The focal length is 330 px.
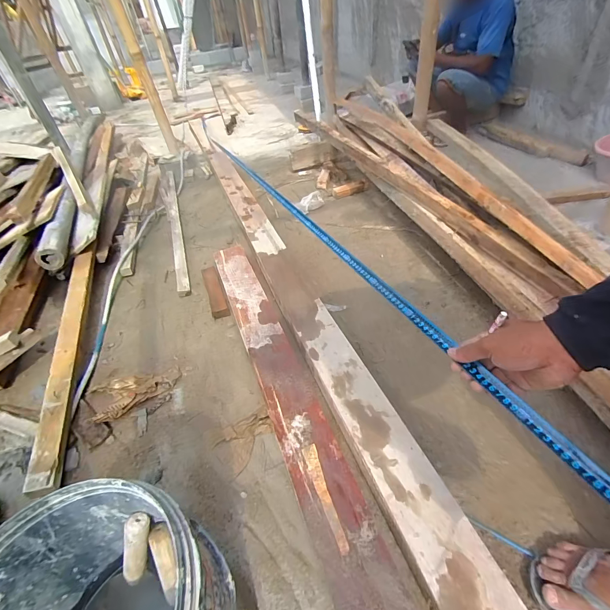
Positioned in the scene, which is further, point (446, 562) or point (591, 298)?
point (446, 562)

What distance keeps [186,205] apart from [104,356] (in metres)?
1.109

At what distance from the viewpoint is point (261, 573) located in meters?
0.645

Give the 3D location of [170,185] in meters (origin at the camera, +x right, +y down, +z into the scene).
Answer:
(-0.868, -0.771, 2.114)

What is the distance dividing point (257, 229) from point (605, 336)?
4.356 ft

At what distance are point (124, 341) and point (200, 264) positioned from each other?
472mm

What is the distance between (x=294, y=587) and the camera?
0.622 meters

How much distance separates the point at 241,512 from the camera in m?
0.727

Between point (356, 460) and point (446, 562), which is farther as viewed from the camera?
point (356, 460)

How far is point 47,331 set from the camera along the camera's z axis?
1.249m

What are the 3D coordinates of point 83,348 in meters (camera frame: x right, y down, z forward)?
(-0.757, 0.147, 1.118)

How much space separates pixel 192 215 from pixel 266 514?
5.160 feet

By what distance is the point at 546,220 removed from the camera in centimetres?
100.2

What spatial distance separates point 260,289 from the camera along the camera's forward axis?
1176 mm

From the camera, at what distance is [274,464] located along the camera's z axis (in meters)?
0.802

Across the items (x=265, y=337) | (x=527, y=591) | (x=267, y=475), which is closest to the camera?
(x=527, y=591)

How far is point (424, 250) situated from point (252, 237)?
0.728m

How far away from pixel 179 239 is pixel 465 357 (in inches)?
57.96

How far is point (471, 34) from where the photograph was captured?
1.922 meters

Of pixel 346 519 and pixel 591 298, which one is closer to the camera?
pixel 591 298

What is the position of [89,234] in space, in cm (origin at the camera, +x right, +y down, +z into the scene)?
(-92.1, -30.3, 140.0)

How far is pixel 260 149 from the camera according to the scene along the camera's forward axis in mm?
2628

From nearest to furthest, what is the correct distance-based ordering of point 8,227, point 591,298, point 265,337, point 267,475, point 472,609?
point 591,298, point 472,609, point 267,475, point 265,337, point 8,227
